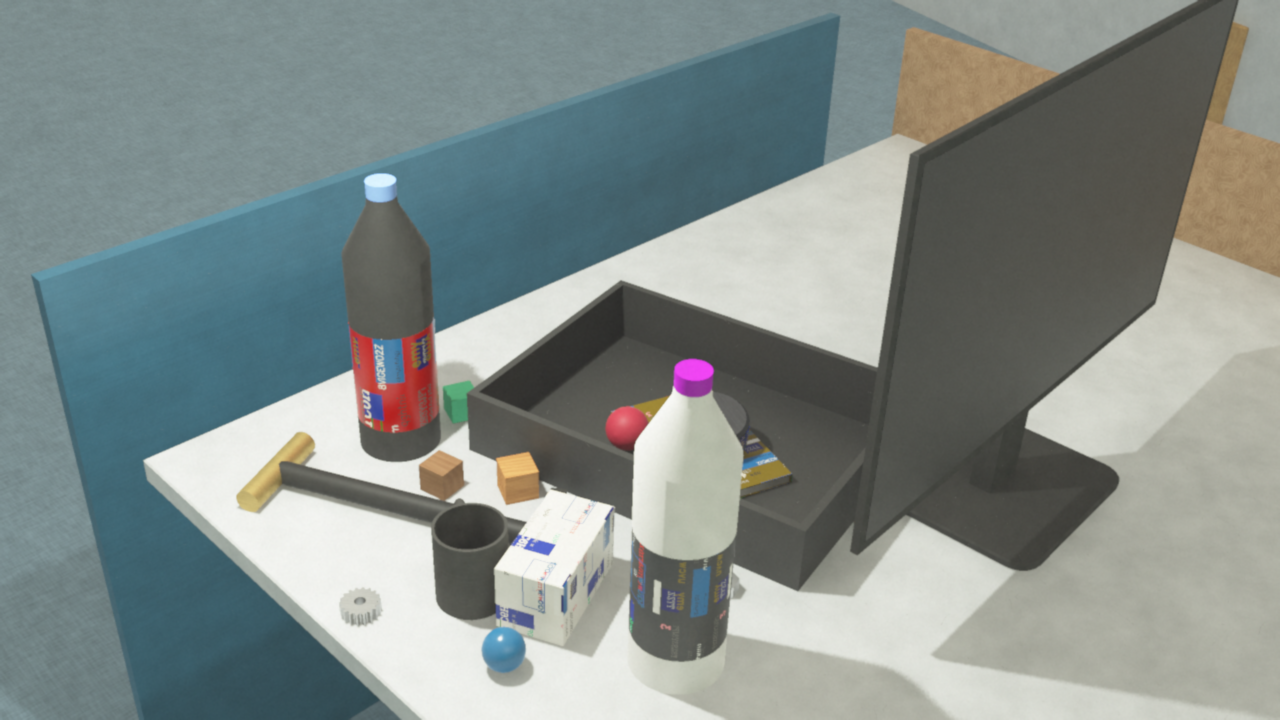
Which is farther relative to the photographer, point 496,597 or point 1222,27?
point 1222,27

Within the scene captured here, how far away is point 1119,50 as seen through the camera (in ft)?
3.912

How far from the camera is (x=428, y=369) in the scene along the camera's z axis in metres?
1.415

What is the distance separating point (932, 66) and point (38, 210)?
2.455m

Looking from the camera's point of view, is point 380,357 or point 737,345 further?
point 737,345

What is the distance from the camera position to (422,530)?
53.50 inches

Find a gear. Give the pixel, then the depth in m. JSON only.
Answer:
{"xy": [360, 606], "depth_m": 1.245}

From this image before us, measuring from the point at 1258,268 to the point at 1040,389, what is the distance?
27.14 inches

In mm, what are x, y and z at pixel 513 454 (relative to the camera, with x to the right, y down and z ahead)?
(-134, 100, 1437)

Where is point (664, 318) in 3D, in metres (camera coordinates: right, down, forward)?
(0.029, -0.050, 1.627)

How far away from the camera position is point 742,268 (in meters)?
1.839

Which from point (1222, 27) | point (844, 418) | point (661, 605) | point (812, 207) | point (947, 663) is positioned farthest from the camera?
point (812, 207)

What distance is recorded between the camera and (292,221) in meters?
1.647

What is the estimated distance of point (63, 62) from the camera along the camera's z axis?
14.461 feet

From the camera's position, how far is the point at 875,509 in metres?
1.176

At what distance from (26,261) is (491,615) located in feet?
8.182

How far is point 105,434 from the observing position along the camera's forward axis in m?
1.582

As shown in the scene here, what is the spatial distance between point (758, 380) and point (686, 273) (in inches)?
11.07

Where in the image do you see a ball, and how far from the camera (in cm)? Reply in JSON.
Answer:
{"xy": [626, 427], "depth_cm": 143.2}
